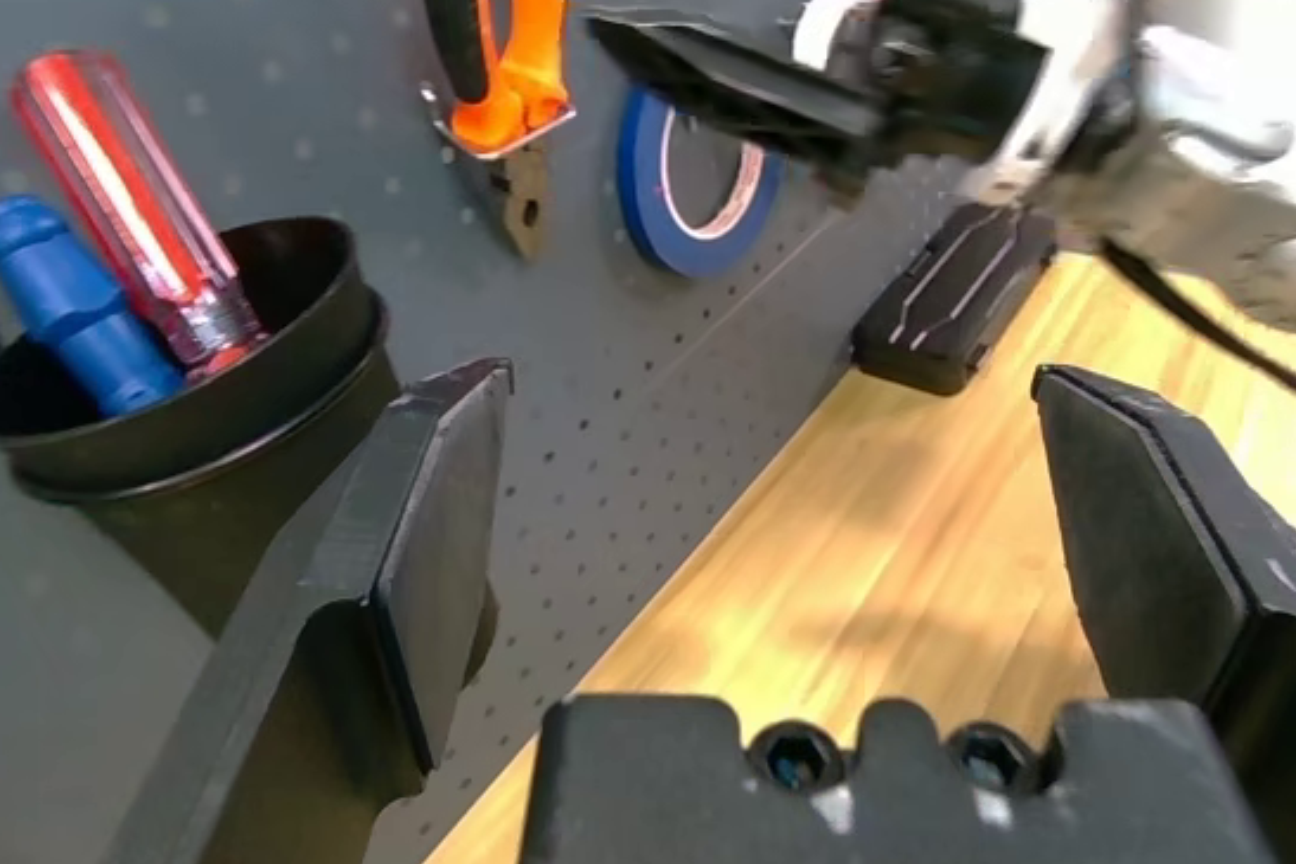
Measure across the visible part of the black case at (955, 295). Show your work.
Physical span ≈ 8.3 cm
Endpoints: (909, 264), (1004, 328)
Span in the image = √((1004 − 909)² + (328 − 264)²) = 115 px
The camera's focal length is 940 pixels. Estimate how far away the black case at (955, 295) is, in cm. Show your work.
Depth = focal length × physical span / span in the image = 940 × 8.3 / 115 = 67.8 cm
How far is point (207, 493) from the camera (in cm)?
19.1
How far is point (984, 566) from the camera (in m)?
0.492
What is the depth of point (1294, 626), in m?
0.076
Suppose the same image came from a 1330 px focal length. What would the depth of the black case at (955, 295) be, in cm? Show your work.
Depth = focal length × physical span / span in the image = 1330 × 8.3 / 115 = 96.0 cm
